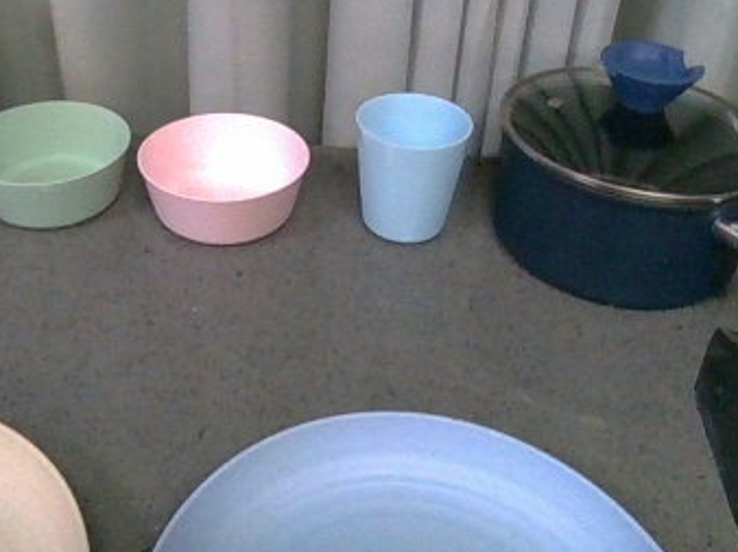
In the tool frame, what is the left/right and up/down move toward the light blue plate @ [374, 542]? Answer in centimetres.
4.2 centimetres to the right and 27.2 centimetres down.
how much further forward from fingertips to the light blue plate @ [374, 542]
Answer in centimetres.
Approx. 17.4 centimetres.
